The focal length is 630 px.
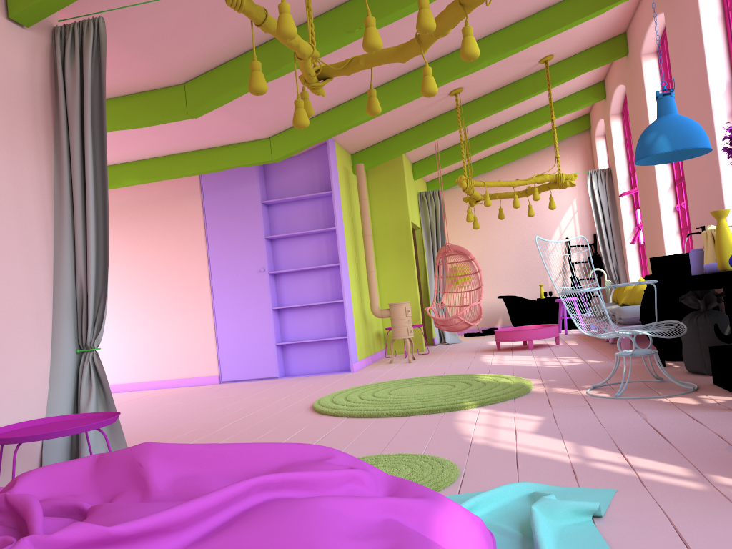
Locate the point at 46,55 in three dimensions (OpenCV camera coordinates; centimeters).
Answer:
(-194, -138, 386)

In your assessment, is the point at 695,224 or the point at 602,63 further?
the point at 602,63

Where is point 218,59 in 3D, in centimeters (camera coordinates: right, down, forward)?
(-125, -188, 536)

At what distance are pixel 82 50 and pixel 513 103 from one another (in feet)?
20.8

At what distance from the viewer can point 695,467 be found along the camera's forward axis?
108 inches

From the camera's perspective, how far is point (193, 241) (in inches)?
338

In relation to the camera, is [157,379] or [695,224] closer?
[695,224]

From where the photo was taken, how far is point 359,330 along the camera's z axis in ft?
28.3

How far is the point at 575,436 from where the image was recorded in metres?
3.50

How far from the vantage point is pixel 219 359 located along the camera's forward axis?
27.8 feet

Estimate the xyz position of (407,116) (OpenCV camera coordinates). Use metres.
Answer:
(0.56, -2.25, 8.63)

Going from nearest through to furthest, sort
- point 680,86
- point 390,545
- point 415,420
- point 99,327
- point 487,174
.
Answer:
point 390,545, point 99,327, point 415,420, point 680,86, point 487,174

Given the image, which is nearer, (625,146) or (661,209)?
(661,209)

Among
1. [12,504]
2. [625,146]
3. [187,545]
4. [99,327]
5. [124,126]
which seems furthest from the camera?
[625,146]

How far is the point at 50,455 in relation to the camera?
346 centimetres

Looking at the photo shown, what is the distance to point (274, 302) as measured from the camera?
27.8 feet

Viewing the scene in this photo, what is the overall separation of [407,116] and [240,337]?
12.3ft

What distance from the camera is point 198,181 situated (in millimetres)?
8580

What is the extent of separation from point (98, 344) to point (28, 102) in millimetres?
1459

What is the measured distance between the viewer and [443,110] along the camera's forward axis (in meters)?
8.94

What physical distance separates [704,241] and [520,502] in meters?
3.30

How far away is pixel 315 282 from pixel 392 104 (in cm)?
257

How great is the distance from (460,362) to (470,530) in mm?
6278
